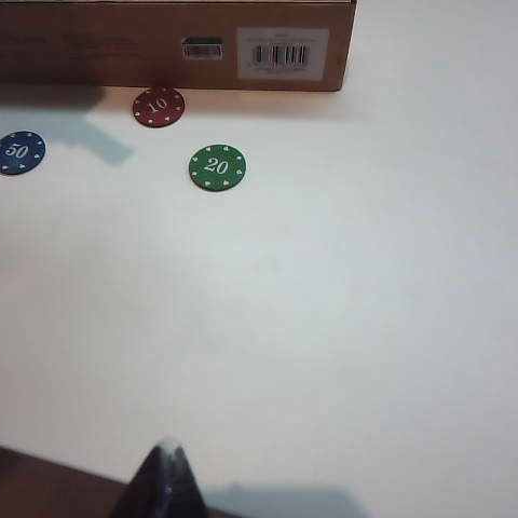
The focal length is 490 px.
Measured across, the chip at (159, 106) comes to 39 millimetres.
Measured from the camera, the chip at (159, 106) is 360 millimetres away.
